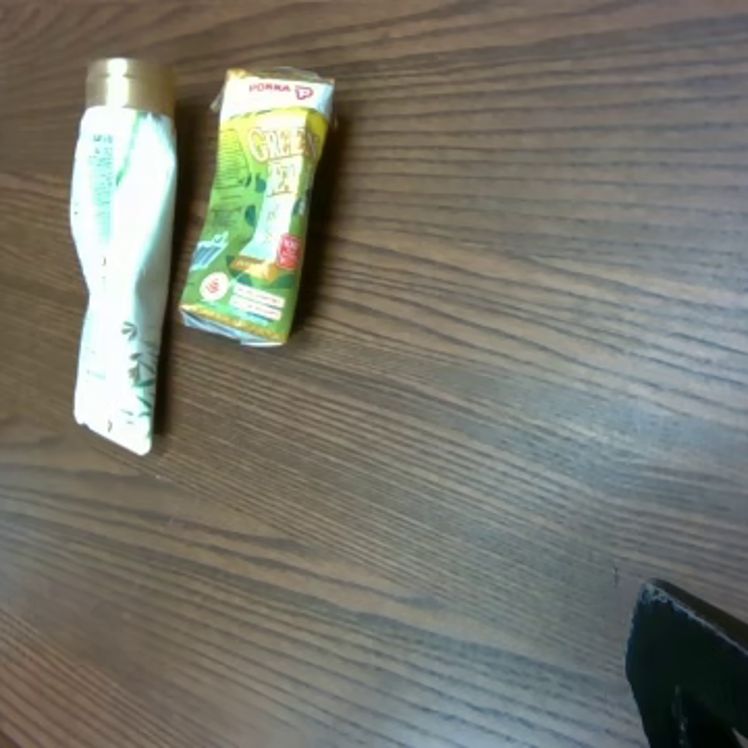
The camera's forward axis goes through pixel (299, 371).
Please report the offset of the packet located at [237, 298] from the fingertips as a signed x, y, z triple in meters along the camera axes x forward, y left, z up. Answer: (0.229, 0.029, 0.070)
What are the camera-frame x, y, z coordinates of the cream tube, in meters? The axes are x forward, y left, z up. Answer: (0.366, 0.095, 0.098)
